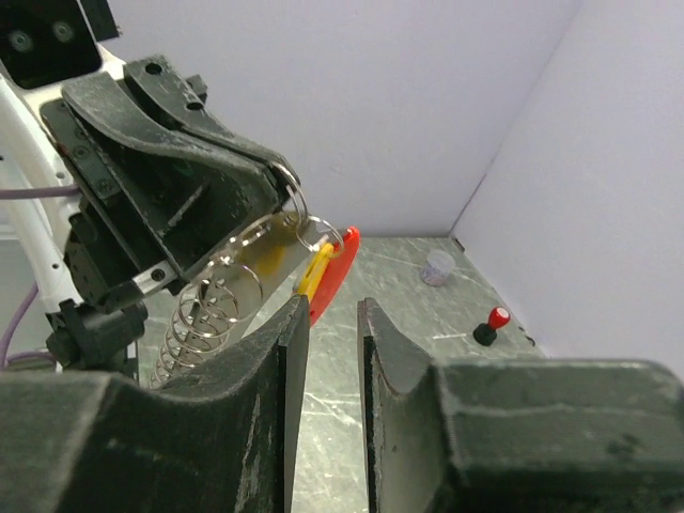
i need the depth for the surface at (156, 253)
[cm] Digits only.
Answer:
20.1
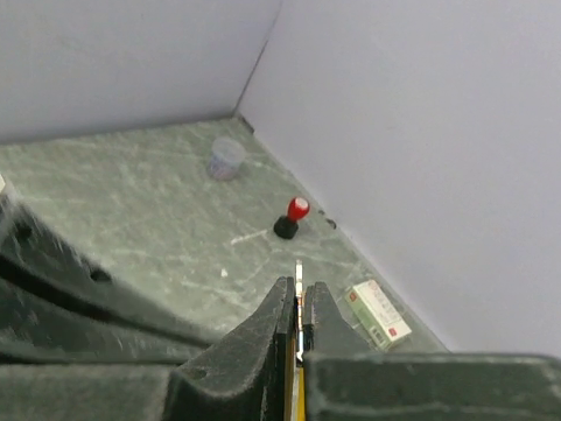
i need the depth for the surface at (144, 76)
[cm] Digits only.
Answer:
79.6
